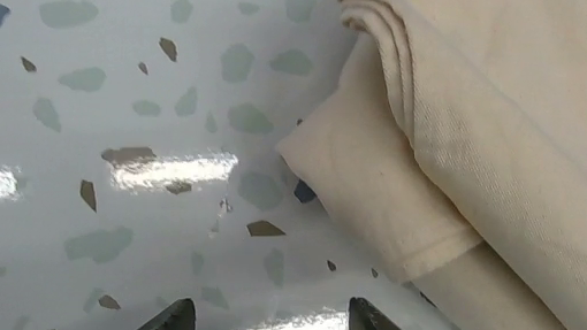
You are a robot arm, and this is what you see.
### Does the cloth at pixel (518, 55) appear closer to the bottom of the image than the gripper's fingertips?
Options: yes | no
no

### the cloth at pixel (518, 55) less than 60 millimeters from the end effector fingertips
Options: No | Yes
No

